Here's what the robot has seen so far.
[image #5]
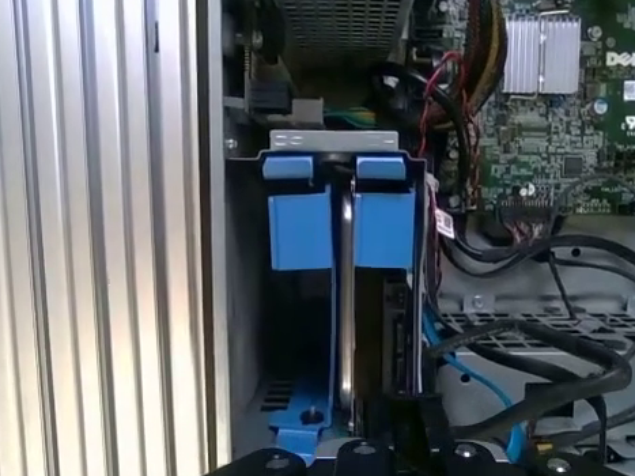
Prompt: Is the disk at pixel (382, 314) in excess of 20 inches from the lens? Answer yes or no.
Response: No

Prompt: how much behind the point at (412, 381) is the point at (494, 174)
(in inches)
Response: Roughly 4.7 inches

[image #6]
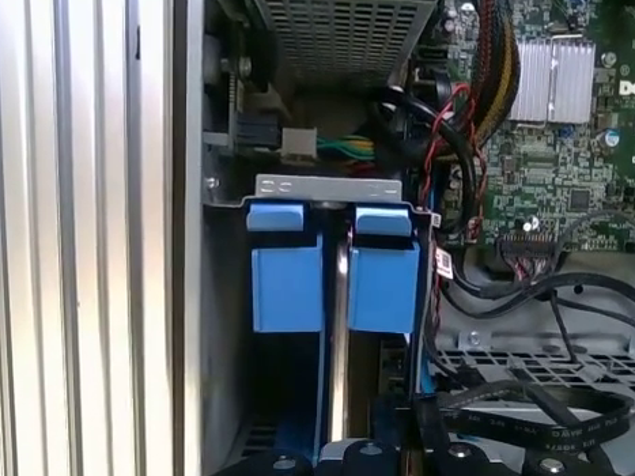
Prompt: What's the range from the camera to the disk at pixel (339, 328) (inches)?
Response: Roughly 6.8 inches

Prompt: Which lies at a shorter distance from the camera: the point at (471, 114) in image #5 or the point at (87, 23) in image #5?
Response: The point at (471, 114) in image #5

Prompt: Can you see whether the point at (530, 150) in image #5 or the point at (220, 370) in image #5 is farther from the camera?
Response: The point at (530, 150) in image #5

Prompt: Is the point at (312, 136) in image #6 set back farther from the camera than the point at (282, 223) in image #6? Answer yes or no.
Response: Yes

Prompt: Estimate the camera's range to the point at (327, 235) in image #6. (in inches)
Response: Roughly 6.7 inches

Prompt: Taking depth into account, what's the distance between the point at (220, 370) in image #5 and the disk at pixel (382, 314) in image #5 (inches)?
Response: Roughly 2.3 inches

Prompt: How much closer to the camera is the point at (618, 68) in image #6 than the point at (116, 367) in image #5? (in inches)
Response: 2.7 inches

